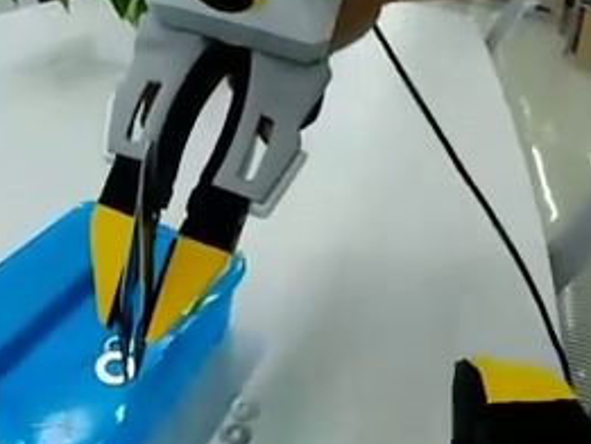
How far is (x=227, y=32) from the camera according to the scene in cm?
17.5

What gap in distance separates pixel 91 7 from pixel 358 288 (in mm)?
1091

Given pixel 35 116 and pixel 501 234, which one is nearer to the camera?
pixel 501 234

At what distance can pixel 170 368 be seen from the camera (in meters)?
0.224

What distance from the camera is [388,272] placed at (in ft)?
1.203

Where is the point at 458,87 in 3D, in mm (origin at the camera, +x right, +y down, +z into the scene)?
(295, -226, 790)

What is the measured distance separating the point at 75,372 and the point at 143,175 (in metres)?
0.141

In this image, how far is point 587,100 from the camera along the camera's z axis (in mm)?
3716

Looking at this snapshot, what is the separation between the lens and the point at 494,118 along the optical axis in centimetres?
68.4

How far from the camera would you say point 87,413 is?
226 millimetres

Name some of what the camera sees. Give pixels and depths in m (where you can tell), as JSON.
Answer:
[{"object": "washer", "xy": [116, 370]}, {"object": "blue container", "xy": [5, 340], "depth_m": 0.243}]

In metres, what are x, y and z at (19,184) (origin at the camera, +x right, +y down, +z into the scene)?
(-0.254, -0.029, 0.389)

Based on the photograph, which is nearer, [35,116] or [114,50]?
[35,116]

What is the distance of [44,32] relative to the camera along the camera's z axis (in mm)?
840

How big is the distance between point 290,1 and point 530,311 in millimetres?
310

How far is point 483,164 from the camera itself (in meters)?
0.543

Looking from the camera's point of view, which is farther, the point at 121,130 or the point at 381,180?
the point at 381,180

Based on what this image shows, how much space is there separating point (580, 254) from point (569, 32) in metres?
5.771
